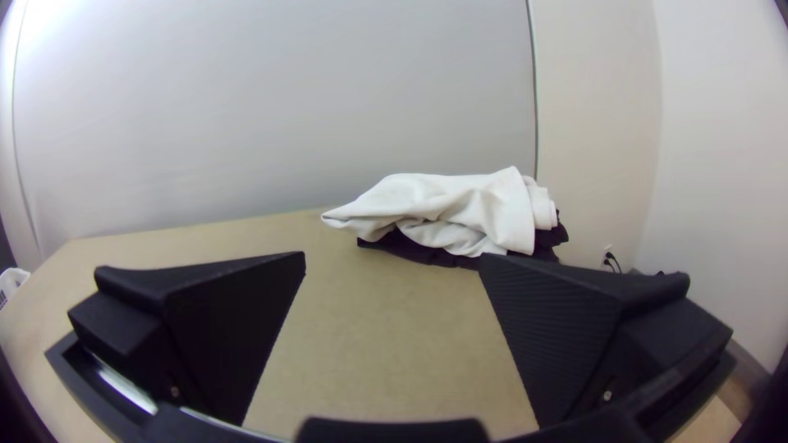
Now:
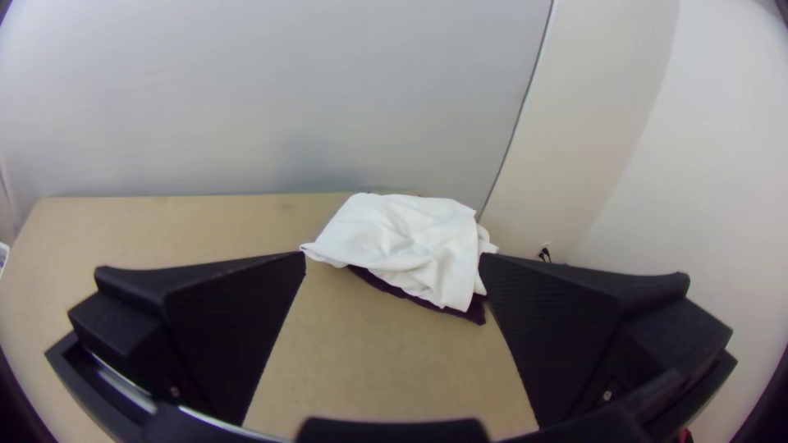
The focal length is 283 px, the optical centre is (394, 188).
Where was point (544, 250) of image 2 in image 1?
[608, 255]
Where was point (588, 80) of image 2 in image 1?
[589, 56]
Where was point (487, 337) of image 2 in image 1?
hidden
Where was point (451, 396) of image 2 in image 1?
hidden
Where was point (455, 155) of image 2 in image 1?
[485, 154]
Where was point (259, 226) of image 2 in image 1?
[286, 232]
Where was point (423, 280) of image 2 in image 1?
[467, 219]
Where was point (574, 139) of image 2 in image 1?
[599, 120]
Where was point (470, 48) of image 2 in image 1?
[467, 43]
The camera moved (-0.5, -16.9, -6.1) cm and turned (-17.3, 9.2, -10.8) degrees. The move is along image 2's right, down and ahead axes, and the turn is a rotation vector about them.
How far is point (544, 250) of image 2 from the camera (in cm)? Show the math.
In image 1: (608, 255)
Lens distortion: too large to triangulate
Depth ≈ 127.2 cm
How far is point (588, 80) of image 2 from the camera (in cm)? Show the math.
In image 1: (589, 56)
Lens distortion: too large to triangulate
Depth ≈ 70.1 cm
